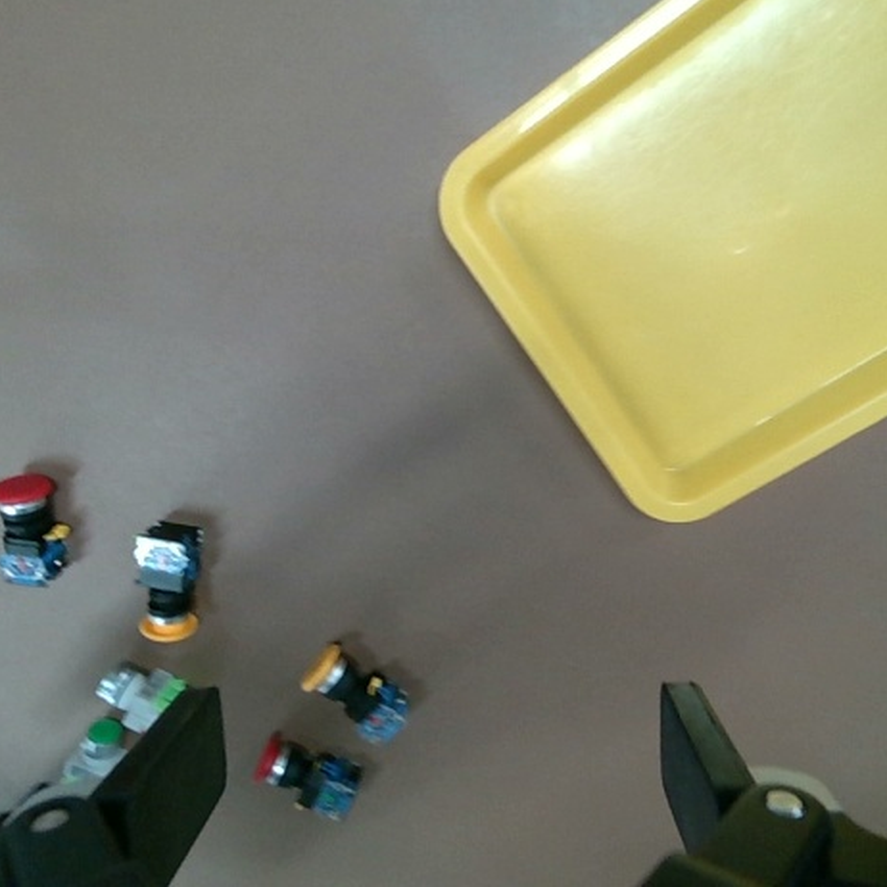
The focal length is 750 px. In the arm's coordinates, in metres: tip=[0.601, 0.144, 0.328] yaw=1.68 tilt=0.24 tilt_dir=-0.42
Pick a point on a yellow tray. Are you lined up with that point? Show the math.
Yellow tray: pixel (815, 191)
Going straight down, the gripper lands at: (532, 361)
Error right in the picture ≈ 0.161 m
Error up in the picture ≈ 0.102 m
Picture right, in the arm's axes = (cos(yaw), sin(yaw)) = (cos(1.68), sin(1.68)) = (-0.109, 0.994)
Picture up, in the arm's axes = (-sin(yaw), cos(yaw)) = (-0.994, -0.109)
Move = error right × picture right + error up × picture up = 0.161 × (-0.109, 0.994) + 0.102 × (-0.994, -0.109) = (-0.119, 0.149) m
New position = tip + move = (0.601, 0.144) + (-0.119, 0.149) = (0.482, 0.293) m
Length of the move = √((-0.119)² + 0.149²) = 0.191 m
Lined up (within 0.02 m)? 0.191 ≥ 0.02, so no
